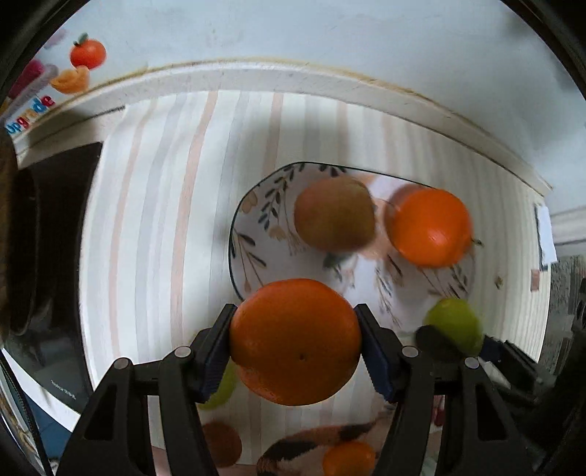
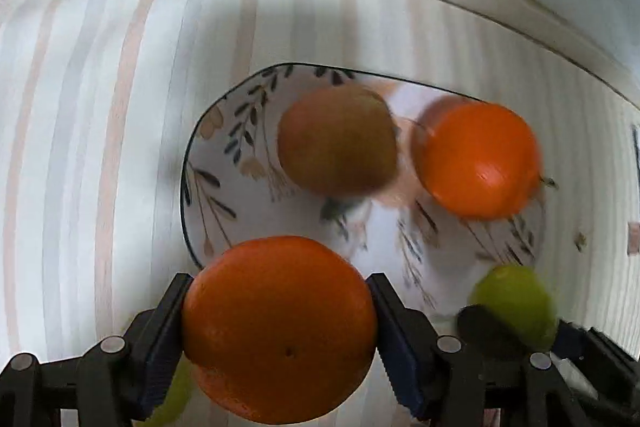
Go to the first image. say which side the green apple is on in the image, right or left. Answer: right
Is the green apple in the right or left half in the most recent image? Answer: right
